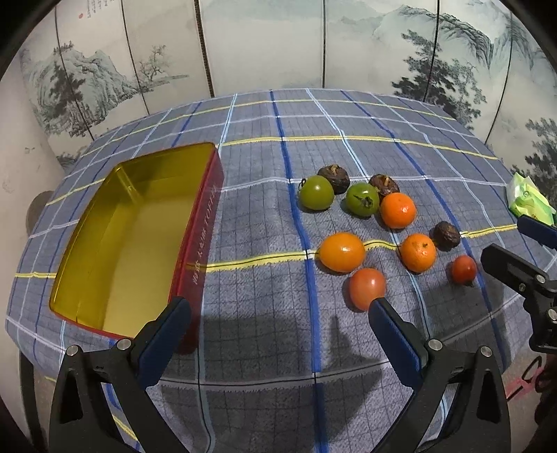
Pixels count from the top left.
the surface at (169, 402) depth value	4.6 in
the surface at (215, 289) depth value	7.2 in
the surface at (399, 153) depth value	11.9 in
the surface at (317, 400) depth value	4.7 in
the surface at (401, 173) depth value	10.6 in
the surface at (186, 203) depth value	9.8 in
